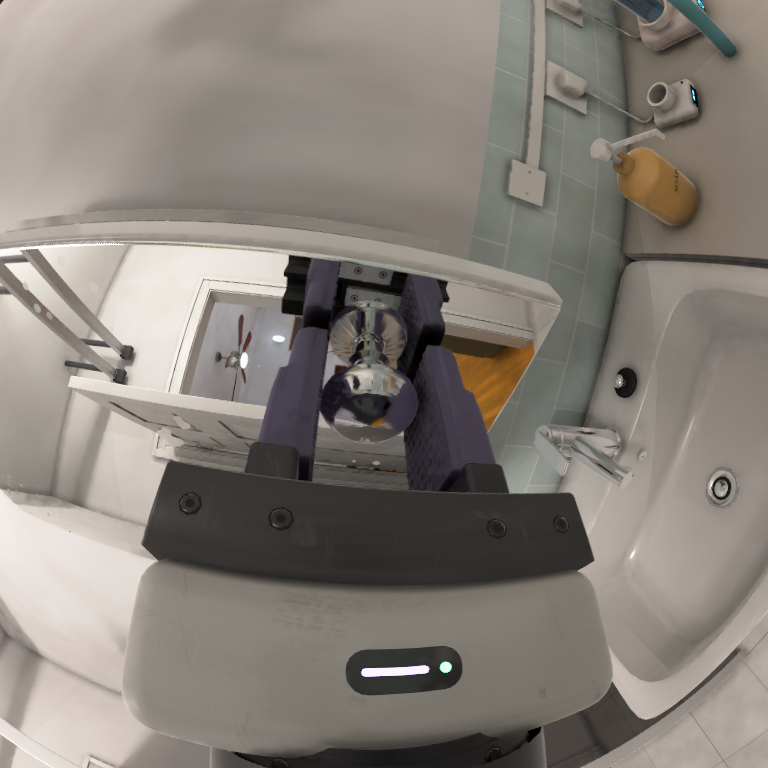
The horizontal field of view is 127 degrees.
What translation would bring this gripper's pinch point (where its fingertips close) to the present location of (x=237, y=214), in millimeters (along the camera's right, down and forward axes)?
(-130, -154, 145)

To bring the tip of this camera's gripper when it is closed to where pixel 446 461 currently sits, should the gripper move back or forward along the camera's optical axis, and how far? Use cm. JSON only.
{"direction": "back", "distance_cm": 4.2}

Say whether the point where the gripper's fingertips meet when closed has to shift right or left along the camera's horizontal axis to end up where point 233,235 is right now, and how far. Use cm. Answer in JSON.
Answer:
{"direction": "left", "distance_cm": 4.4}

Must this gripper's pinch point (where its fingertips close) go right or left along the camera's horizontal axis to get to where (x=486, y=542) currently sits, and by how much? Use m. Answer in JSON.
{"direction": "right", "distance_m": 0.026}

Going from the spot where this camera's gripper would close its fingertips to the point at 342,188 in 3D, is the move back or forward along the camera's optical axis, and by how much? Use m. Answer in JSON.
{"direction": "forward", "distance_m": 0.266}

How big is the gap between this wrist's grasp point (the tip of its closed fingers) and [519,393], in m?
0.438

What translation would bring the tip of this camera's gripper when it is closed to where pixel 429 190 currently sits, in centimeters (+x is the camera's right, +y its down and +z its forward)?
(6.6, -25.5, 27.9)

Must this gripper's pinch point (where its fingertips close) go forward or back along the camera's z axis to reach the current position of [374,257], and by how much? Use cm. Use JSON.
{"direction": "back", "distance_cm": 2.3}

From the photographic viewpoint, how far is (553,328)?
0.488 m

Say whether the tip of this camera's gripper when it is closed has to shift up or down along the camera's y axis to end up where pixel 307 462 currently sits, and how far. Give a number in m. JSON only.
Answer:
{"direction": "down", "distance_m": 0.021}

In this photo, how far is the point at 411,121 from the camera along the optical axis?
1.240ft

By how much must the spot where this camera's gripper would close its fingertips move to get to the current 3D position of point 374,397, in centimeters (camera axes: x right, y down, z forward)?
(0.3, 0.7, -2.4)

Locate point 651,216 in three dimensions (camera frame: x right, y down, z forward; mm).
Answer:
(424, -265, 389)

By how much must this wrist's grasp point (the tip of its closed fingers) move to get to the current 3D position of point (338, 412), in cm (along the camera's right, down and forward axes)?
(-0.9, 1.2, -2.0)

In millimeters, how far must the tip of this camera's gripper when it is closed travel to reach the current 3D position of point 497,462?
473

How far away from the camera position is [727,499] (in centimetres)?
31.9

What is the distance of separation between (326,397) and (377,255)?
0.162ft

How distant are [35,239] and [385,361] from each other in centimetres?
16.4

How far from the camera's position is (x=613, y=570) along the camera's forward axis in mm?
477

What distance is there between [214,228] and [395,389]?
3.33 inches
